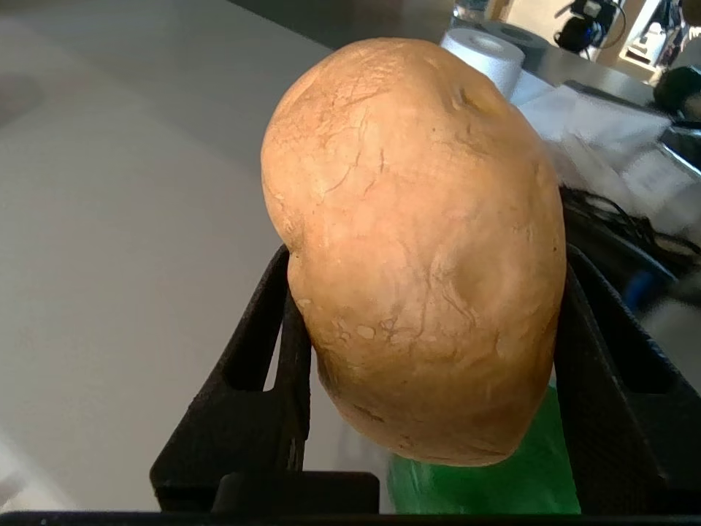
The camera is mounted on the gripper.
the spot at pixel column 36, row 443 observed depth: 19.7cm
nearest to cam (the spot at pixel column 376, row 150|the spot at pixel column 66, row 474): the spot at pixel column 376, row 150
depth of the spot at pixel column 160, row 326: 24.9cm
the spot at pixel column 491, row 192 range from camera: 7.7cm
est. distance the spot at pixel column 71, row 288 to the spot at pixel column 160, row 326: 5.2cm
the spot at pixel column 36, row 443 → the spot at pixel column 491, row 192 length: 20.8cm
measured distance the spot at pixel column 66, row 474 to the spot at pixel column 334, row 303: 16.5cm
